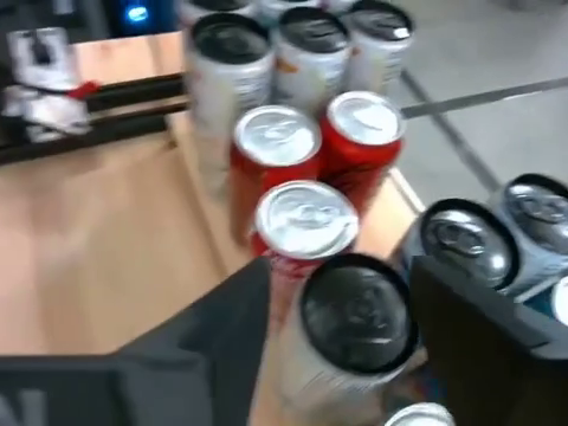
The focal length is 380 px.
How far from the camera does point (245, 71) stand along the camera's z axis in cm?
24.8

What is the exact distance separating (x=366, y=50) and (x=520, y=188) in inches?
5.84

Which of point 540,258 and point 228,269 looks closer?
point 540,258

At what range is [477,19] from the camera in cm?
242.6

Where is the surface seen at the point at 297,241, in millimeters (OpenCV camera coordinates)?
(8, 16, 211)

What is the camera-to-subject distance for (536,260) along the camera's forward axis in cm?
19.4

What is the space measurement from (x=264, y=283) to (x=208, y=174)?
0.840 feet

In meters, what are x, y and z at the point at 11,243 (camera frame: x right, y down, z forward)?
(-0.251, 0.028, 0.371)

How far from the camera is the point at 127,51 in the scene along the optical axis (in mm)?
535

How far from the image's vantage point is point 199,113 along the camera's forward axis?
0.934 feet

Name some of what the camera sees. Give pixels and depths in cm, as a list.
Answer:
- red cans [315, 142]: 25.5 cm

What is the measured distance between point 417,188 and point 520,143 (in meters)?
0.684

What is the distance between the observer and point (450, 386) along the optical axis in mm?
82

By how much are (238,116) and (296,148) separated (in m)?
0.054

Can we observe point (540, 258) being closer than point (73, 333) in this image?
Yes

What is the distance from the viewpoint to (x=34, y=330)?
33.2cm

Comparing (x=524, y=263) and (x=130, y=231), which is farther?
(x=130, y=231)

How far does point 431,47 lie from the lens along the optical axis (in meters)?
2.177
